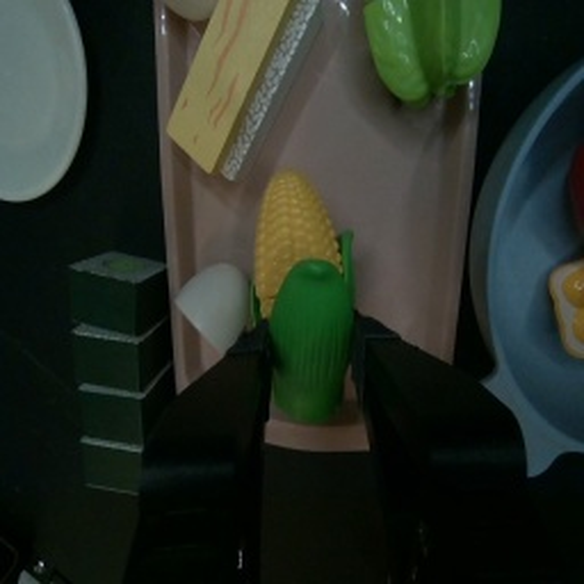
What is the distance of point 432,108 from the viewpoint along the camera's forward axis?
0.179 m

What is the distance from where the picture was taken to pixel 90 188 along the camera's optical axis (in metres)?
0.213

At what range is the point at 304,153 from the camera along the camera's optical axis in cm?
19.2

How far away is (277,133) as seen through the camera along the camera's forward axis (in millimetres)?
191

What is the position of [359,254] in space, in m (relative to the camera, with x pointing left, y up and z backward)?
(-0.036, 0.015, -0.199)

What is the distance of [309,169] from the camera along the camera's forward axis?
0.193 metres

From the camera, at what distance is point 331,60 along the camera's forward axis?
18.2 cm

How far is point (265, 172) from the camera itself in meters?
0.195

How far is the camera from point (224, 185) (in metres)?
0.197

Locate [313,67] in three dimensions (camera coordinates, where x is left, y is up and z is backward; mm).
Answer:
(-10, 86, -183)

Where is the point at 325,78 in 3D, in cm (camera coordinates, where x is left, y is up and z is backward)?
(-1.6, 8.2, -18.4)

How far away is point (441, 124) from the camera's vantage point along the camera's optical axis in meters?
0.181
